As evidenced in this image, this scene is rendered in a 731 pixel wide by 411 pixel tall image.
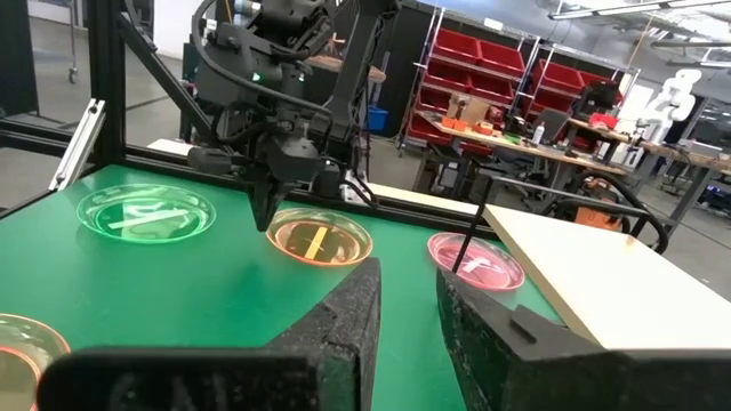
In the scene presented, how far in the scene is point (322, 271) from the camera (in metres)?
0.47

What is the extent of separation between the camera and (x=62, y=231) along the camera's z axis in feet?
1.36

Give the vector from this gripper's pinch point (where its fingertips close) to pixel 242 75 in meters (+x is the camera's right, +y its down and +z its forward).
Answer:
(-0.126, -0.140, 0.233)

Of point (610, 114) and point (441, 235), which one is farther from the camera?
point (610, 114)

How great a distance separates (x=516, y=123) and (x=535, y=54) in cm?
124.2

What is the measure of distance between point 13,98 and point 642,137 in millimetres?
4667

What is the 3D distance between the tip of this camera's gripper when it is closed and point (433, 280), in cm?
42.9

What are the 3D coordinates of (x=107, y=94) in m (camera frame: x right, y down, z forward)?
(-0.387, -0.168, 0.545)

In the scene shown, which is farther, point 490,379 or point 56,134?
point 56,134

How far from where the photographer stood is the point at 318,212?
60.6 centimetres

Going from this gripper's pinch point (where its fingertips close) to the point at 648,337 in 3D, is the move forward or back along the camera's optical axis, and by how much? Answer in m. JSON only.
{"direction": "forward", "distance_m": 0.121}

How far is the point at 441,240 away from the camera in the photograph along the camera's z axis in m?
0.63

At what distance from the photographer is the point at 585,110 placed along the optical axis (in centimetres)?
375.7

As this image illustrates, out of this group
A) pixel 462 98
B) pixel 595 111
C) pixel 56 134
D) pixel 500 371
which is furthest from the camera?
pixel 595 111

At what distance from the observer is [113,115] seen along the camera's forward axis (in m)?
0.56

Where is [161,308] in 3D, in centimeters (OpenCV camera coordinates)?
(-19.5, 9.7, 34.8)

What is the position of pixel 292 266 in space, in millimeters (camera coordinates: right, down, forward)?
(-93, 75, 465)

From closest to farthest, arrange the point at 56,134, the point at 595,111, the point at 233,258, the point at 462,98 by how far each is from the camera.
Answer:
the point at 233,258 < the point at 56,134 < the point at 462,98 < the point at 595,111

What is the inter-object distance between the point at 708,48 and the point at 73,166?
19.662 feet

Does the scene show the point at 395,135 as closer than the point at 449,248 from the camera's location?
No

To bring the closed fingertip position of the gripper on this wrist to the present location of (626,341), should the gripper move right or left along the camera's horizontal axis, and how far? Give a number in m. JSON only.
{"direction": "right", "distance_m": 0.147}

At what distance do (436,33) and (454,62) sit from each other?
0.33m

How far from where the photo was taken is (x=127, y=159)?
59.8cm

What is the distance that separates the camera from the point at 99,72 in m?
0.53

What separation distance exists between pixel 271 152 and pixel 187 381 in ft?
1.23

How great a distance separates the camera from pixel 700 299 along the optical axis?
1.007ft

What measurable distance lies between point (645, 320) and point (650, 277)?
0.10 meters
